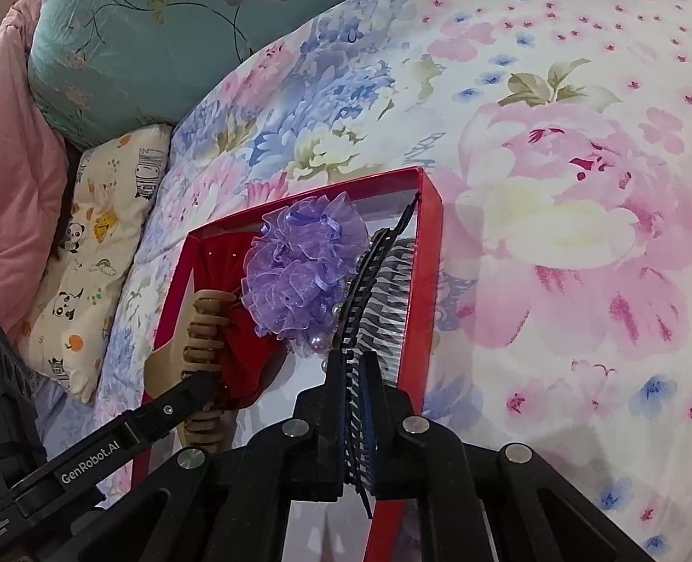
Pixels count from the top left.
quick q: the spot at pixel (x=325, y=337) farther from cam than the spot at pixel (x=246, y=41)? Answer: No.
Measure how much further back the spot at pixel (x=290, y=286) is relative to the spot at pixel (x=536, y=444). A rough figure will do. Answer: 65 mm.
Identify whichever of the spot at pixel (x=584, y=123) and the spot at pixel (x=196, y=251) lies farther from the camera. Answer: The spot at pixel (x=196, y=251).
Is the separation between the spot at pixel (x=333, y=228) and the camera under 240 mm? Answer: Yes.
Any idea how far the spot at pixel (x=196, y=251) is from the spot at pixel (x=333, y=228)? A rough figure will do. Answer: 154 mm.
